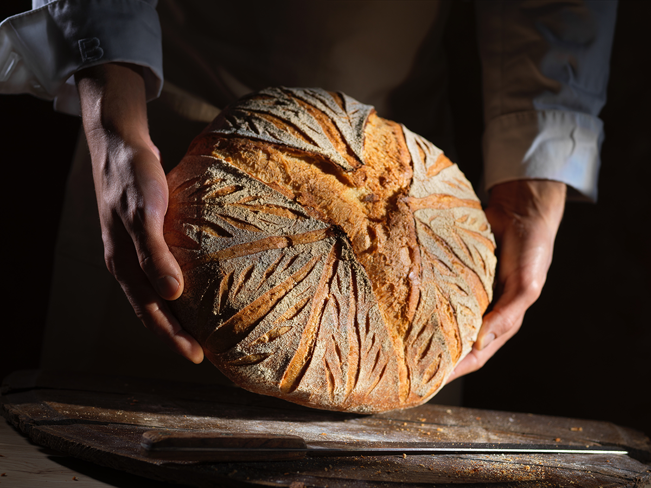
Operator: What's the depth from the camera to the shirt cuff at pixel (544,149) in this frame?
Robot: 620 mm
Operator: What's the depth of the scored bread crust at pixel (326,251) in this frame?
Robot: 464 mm
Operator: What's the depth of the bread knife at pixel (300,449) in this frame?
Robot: 410 mm
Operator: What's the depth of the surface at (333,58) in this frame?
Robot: 630 mm
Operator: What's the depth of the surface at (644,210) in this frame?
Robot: 741 mm
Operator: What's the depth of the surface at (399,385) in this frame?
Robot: 484 mm
